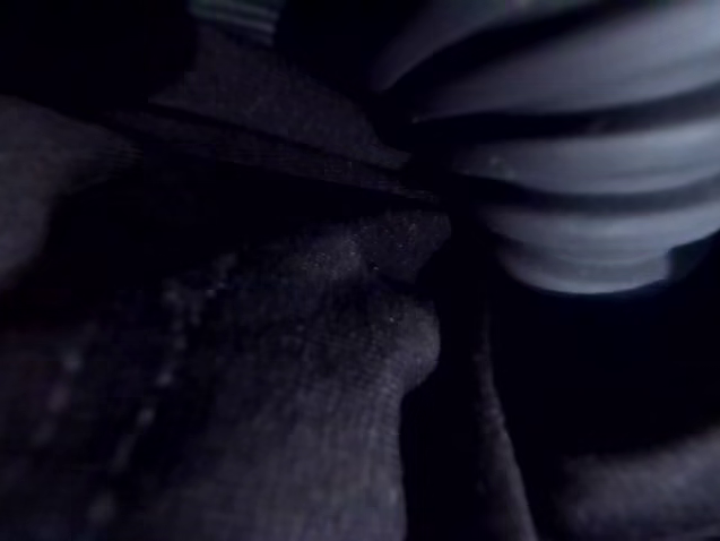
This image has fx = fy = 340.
At what distance from the camera does the dark fabric at (304, 371) appear? Give it in inches. 2.1 inches
Range to the surface at (453, 110)? Give it in inches. 2.4 inches
What's the distance from my viewpoint to the surface at (262, 464)? Give it in inches. 1.9 inches
